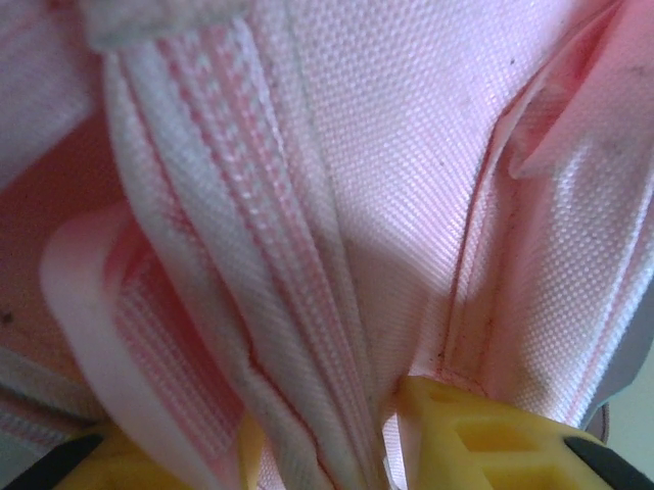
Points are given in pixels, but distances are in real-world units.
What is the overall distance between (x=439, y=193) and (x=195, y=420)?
0.210ft

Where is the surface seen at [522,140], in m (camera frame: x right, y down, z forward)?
(0.042, -0.023, 0.086)

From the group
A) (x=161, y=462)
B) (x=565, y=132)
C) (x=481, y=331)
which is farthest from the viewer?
(x=481, y=331)

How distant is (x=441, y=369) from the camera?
0.339ft

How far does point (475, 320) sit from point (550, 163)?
0.040m

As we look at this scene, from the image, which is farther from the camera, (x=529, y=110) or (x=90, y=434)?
(x=529, y=110)

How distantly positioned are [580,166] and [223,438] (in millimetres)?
80

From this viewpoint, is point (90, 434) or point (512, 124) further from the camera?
point (512, 124)

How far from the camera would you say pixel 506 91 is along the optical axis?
0.084 m

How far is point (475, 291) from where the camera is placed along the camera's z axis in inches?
3.76

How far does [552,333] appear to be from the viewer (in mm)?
82

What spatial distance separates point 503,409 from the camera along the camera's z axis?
7.2cm

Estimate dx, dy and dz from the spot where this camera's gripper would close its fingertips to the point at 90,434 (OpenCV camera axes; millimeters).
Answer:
(-39, -4, -30)

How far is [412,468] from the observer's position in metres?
0.080

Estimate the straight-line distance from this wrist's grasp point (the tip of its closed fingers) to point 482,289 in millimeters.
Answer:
43

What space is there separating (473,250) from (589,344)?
0.029 m

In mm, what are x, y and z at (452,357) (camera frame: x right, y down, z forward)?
(32, 28, 101)

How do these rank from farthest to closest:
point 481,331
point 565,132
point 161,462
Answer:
point 481,331, point 565,132, point 161,462

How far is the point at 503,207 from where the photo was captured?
90mm

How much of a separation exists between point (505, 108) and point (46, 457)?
0.103 metres

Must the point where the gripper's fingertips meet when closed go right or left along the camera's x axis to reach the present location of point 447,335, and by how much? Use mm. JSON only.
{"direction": "right", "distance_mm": 29}

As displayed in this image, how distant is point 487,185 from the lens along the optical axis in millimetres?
89

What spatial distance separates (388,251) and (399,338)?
0.073 ft

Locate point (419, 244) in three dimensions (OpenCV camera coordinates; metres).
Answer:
(0.021, -0.001, 0.089)

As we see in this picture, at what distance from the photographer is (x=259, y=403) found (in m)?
0.073

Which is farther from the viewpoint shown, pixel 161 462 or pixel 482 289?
pixel 482 289
